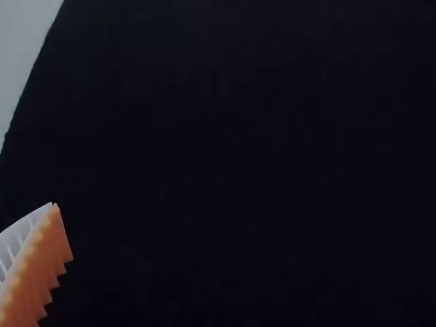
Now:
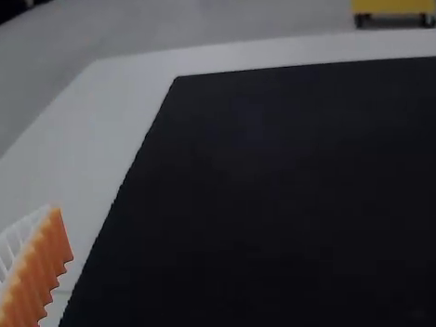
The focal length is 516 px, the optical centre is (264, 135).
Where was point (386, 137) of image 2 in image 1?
[409, 44]
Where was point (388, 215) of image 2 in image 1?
[434, 209]
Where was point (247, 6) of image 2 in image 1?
out of view
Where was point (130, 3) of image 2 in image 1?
out of view
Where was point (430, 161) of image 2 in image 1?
out of view
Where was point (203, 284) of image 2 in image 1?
out of view
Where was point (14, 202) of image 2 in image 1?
out of view
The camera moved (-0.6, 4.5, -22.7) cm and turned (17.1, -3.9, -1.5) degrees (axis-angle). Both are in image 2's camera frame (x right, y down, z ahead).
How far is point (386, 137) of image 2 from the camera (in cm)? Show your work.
Same point in image 1: (409, 44)
Lens distortion: too large to triangulate
Estimated depth ≈ 60.9 cm
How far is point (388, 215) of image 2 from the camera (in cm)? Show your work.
Same point in image 1: (434, 209)
Lens distortion: too large to triangulate
Estimated depth ≈ 46.5 cm
